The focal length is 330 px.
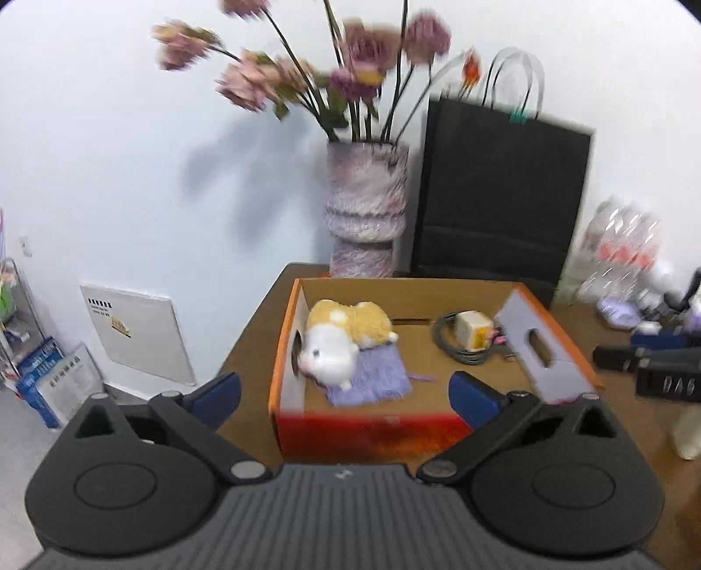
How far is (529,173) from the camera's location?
1.324 ft

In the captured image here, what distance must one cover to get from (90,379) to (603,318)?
1.655 meters

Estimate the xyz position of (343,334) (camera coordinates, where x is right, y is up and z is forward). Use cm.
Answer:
(-0.4, -4.4, 35.6)

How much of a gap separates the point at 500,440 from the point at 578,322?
56.6 cm

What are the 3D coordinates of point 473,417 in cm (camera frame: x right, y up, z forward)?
(4.9, -4.7, 11.3)

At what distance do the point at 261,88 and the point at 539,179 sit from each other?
393 mm

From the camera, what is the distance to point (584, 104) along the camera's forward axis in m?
0.396

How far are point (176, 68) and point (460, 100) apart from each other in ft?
1.278

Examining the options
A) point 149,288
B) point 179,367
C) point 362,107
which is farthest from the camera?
point 179,367

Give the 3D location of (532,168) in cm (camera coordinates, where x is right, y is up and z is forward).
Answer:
(27.1, 18.4, 39.8)

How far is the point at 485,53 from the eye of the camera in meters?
0.396

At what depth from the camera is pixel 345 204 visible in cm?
45.7

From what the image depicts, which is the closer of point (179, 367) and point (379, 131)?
point (379, 131)

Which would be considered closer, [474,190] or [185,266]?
[474,190]

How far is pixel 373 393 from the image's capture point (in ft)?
1.122

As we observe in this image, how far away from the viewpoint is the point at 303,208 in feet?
1.976

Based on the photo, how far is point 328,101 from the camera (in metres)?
0.404

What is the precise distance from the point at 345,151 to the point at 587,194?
1.538 feet

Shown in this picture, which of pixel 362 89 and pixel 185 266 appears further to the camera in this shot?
pixel 185 266

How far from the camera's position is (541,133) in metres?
0.373

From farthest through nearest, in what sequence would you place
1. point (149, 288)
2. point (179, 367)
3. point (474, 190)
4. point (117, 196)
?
point (179, 367)
point (149, 288)
point (117, 196)
point (474, 190)

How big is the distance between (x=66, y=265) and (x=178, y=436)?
115.5 cm

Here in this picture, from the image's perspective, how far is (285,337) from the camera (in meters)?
0.321
